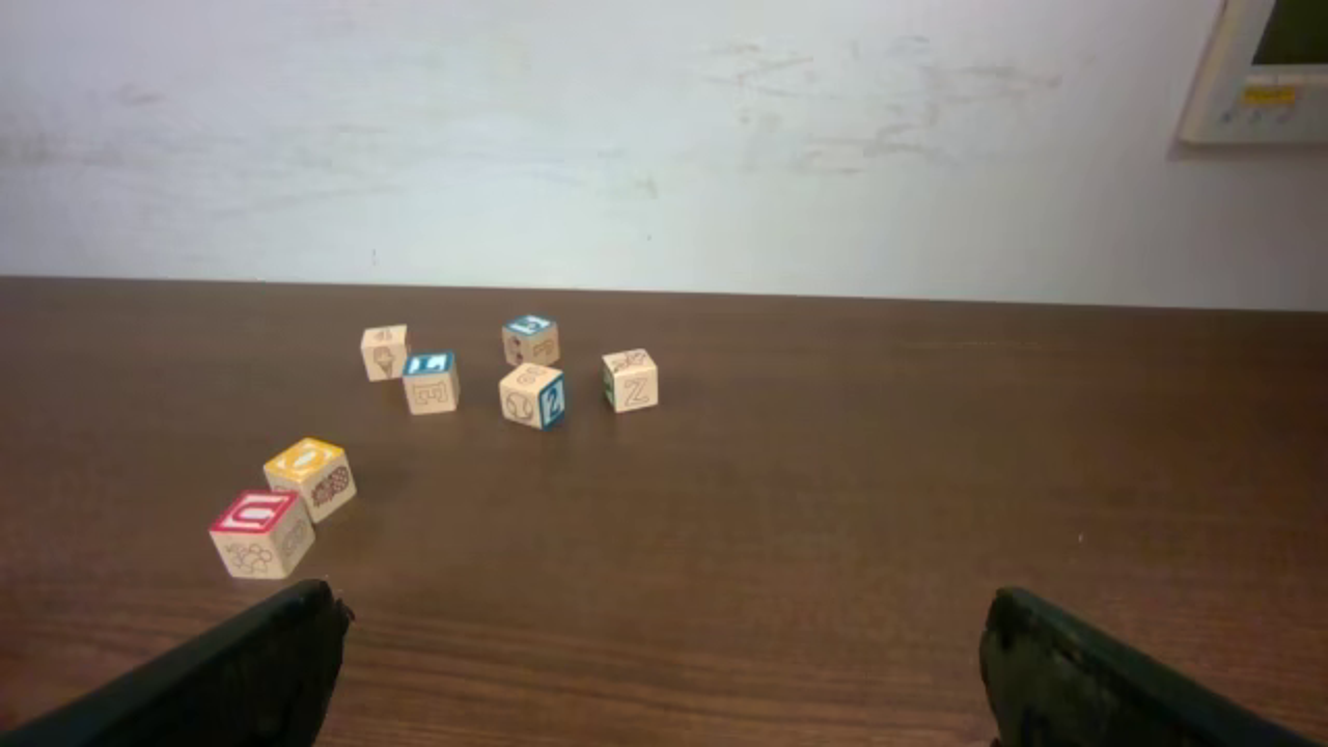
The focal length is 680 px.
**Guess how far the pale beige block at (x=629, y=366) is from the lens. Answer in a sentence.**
The camera is 18 in from the pale beige block at (x=629, y=366).

